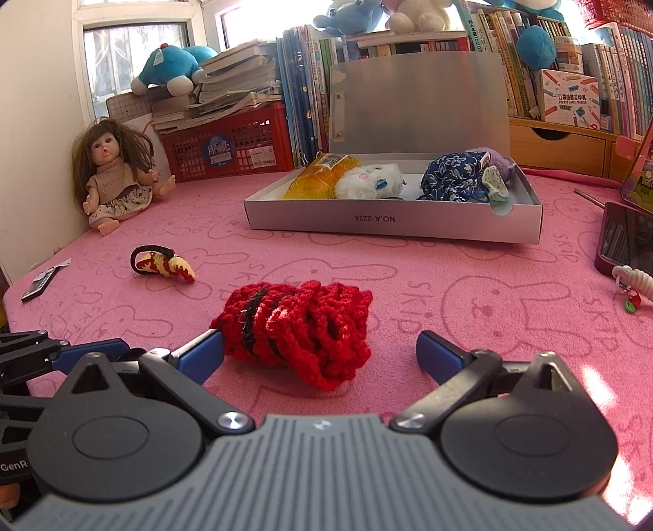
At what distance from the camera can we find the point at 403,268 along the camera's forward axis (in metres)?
0.230

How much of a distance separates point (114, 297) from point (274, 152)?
438 mm

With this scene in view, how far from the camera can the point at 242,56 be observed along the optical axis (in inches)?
19.37

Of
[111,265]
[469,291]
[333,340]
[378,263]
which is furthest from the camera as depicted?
[111,265]

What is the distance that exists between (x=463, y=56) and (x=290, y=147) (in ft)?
1.240

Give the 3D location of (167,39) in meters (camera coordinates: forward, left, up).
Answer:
(0.647, 0.474, 0.668)

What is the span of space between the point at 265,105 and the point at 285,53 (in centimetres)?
11.6

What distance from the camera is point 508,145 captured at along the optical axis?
1.270 ft

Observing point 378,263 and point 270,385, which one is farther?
point 378,263

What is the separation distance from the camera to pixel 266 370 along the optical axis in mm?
162

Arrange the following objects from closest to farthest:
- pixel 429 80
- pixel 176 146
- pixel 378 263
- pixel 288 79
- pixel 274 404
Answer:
pixel 274 404, pixel 378 263, pixel 429 80, pixel 288 79, pixel 176 146

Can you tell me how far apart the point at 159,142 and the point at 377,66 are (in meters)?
0.586

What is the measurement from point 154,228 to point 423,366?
434 millimetres

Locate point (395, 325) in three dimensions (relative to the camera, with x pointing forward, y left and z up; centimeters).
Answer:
(17.8, -4.4, -3.9)

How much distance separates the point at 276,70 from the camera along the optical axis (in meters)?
0.510

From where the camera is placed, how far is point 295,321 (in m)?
0.119

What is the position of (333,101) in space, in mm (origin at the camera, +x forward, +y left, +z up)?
(506, -18, 291)

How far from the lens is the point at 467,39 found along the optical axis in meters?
0.365

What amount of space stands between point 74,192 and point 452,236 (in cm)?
69.4

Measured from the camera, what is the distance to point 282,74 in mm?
506

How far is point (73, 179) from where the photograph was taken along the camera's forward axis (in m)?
0.474

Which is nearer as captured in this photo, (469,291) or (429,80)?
(469,291)

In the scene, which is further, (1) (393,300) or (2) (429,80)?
(2) (429,80)
